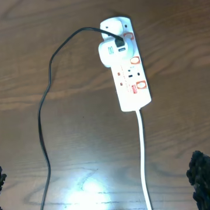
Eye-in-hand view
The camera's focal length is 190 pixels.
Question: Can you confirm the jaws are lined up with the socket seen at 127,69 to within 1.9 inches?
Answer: no

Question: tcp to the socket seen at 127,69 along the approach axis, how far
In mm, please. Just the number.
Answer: 324

